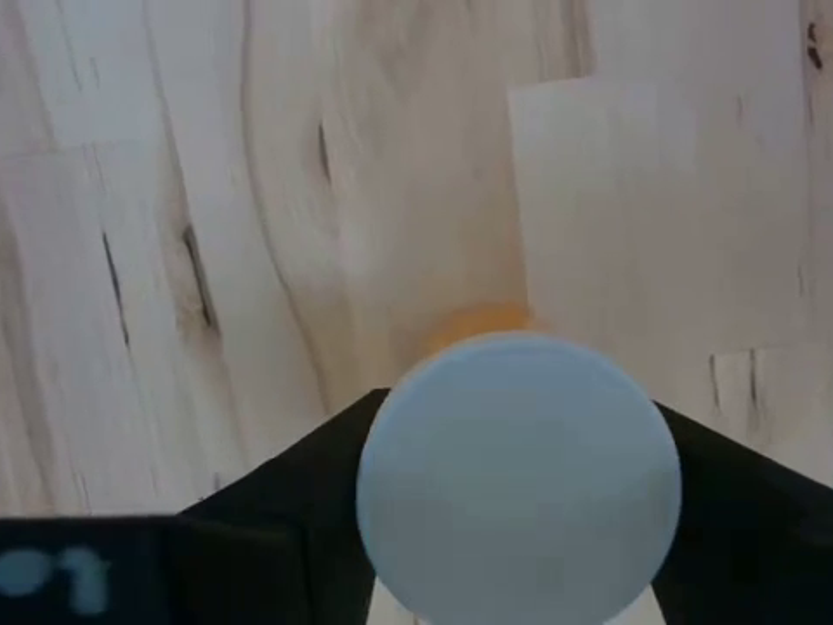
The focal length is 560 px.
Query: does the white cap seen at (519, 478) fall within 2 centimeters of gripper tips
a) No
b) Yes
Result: a
